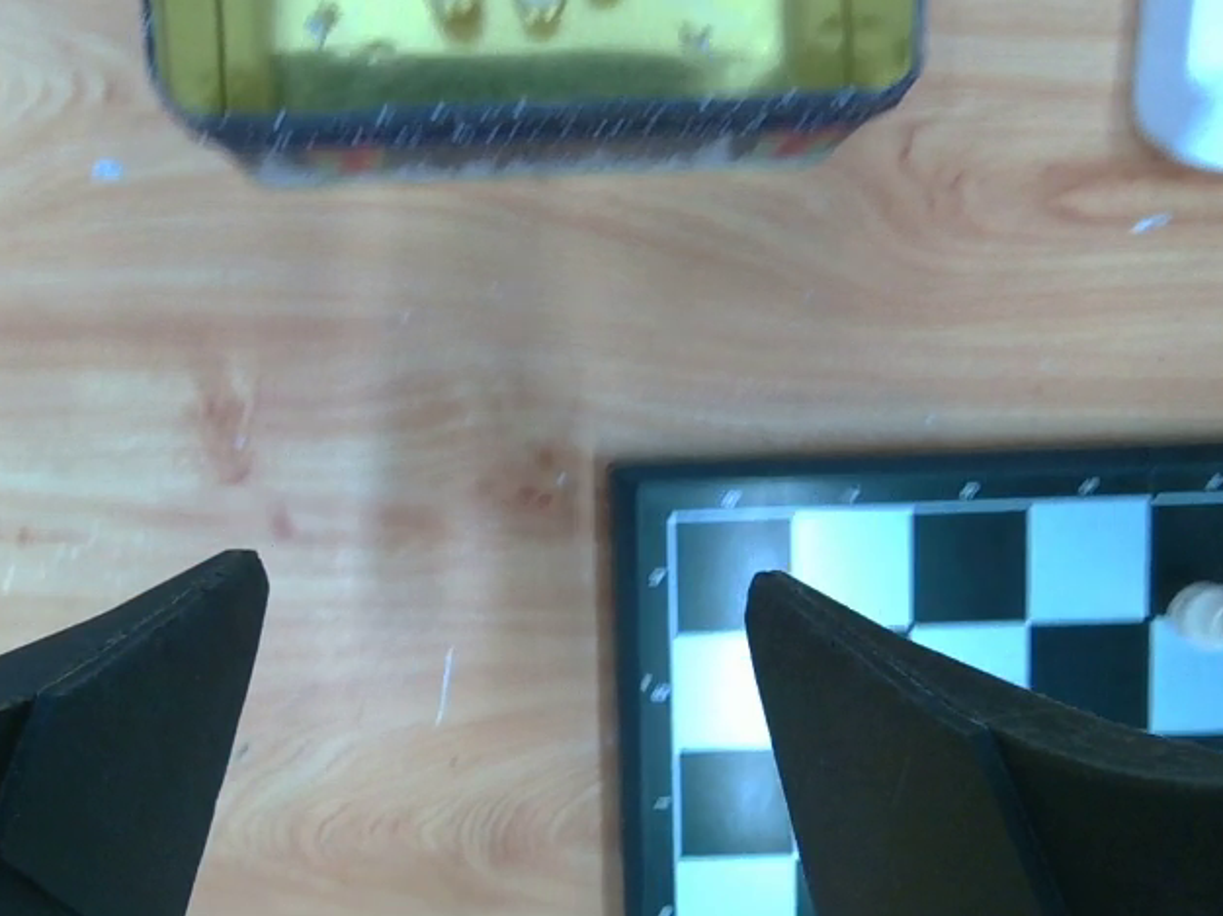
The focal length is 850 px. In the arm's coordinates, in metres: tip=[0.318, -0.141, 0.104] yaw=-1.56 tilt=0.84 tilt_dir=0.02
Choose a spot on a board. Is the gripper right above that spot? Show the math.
Board: pixel (1016, 555)
Spot straight below the gripper: (507, 532)
Error right in the image: about 0.136 m
Error up in the image: about -0.001 m
Image right, in the arm's axes = (cos(yaw), sin(yaw)) = (cos(-1.56), sin(-1.56)) = (0.011, -1.000)
Image up, in the arm's axes = (-sin(yaw), cos(yaw)) = (1.000, 0.011)
Move = error right * image right + error up * image up = 0.136 * (0.011, -1.000) + (-0.001) * (1.000, 0.011) = (0.000, -0.136) m
New position = tip + move = (0.318, -0.141) + (0.000, -0.136) = (0.318, -0.277) m
Distance to move = sqrt(0.000^2 + (-0.136)^2) = 0.136 m
Lined up (within 0.02 m)? 0.136 >= 0.02, so no
